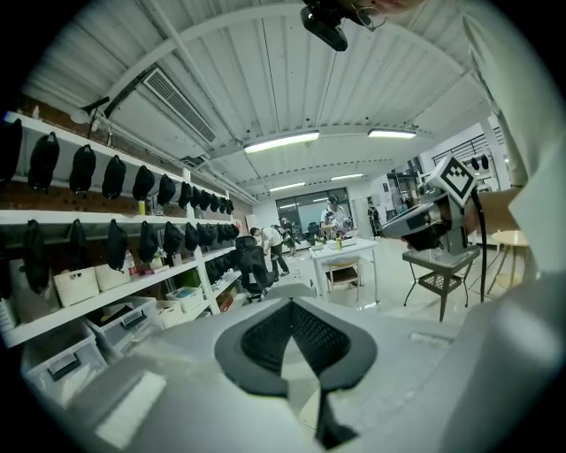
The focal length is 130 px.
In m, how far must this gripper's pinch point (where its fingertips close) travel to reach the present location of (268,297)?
0.93

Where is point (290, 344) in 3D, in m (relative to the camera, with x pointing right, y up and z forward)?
(0.060, -1.143, 1.082)

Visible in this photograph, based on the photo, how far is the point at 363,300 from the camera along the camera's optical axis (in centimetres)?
148.8

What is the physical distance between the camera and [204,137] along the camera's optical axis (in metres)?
1.39

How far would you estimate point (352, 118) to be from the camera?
5.718 feet

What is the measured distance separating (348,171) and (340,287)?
11.773 feet

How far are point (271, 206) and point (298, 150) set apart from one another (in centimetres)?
221.1

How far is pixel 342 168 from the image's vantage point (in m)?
3.72

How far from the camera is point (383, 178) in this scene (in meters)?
4.46

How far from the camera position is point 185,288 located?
1136 mm

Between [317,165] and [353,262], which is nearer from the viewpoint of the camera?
[353,262]

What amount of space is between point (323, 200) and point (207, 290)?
4272mm

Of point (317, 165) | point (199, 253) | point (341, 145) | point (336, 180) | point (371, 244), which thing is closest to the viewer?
point (199, 253)

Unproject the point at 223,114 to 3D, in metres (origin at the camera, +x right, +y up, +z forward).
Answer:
(-0.794, 1.494, 1.331)

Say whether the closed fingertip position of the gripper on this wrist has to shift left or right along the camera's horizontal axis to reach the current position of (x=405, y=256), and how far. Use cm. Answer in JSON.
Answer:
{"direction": "right", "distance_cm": 120.3}

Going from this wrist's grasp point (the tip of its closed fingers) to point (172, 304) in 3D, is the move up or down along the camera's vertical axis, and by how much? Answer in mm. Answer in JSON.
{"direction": "down", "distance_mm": 556}

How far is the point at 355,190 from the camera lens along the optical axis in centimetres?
453.6

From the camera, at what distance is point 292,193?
4.54m

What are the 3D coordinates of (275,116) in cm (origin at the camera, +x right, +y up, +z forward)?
(-13.3, 167.5, 163.1)

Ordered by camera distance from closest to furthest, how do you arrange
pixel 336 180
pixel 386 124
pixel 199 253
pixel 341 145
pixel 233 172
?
pixel 199 253, pixel 386 124, pixel 341 145, pixel 233 172, pixel 336 180

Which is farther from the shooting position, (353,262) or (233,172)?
(233,172)

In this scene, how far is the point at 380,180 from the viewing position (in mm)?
4470

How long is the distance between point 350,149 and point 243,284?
3.71 meters

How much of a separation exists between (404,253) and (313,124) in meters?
2.31

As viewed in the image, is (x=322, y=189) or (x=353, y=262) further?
(x=322, y=189)

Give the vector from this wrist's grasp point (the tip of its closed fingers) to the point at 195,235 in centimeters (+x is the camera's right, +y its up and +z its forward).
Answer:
(-82.5, -0.6, 98.0)

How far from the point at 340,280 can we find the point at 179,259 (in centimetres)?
172.0
